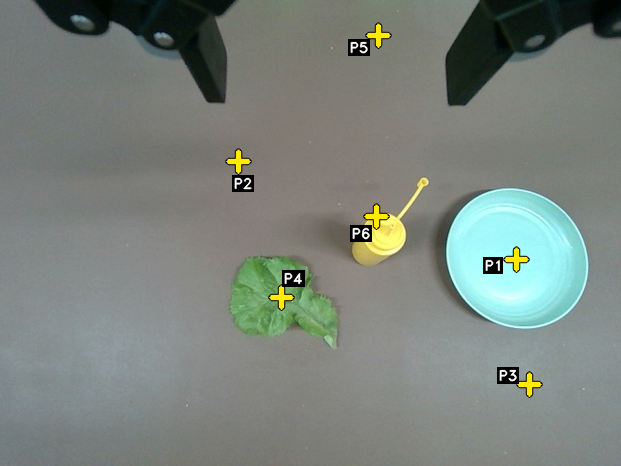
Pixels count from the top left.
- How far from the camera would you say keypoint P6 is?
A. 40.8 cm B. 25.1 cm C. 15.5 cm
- A. 40.8 cm
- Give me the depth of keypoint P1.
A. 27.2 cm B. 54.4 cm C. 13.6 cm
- B. 54.4 cm
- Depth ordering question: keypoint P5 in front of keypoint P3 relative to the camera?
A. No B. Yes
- A. No
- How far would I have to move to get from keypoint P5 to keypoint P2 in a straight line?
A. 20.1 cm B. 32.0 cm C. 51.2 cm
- B. 32.0 cm
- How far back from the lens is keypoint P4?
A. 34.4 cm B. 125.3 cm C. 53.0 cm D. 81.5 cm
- C. 53.0 cm
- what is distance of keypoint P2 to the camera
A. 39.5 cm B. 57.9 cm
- B. 57.9 cm
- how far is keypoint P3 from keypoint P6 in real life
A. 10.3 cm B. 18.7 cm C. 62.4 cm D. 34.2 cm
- D. 34.2 cm
